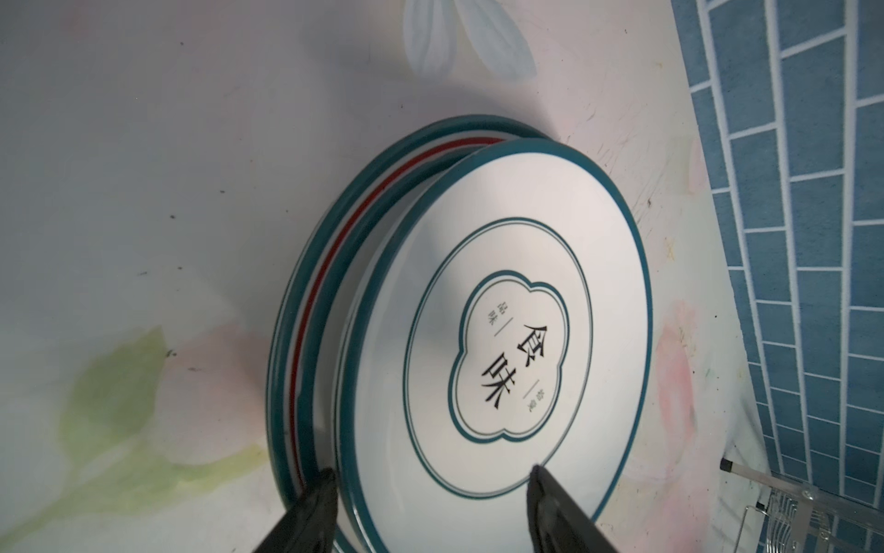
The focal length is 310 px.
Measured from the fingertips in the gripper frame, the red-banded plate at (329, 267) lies 33 millimetres to the left, 50 millimetres up and 32 millimetres forward.
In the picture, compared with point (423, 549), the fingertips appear higher.
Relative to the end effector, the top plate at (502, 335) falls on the right.
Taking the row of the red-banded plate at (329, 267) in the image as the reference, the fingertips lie below it.
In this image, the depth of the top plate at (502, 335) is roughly 148 millimetres.
